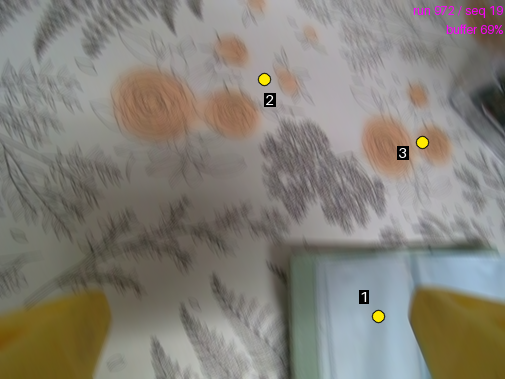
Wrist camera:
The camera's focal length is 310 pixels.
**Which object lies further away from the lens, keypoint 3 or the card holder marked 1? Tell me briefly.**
For keypoint 3 versus the card holder marked 1, the deeper object is keypoint 3.

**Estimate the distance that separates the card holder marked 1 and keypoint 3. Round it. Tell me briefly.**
Measured point to point, the card holder marked 1 and keypoint 3 are 12 centimeters apart.

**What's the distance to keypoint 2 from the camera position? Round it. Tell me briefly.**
The distance from the camera to keypoint 2 is 18 centimeters.

